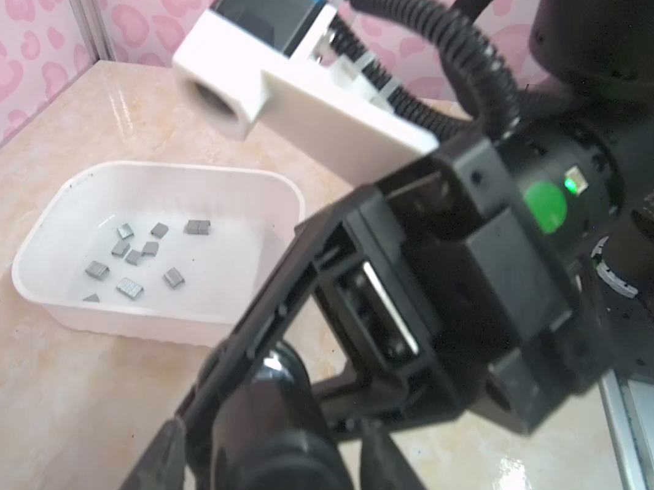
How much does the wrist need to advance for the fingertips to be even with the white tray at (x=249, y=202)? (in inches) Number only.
12.9

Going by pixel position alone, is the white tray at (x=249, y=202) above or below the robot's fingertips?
above

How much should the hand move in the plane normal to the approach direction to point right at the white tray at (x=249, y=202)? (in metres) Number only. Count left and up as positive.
[0.015, -0.104]

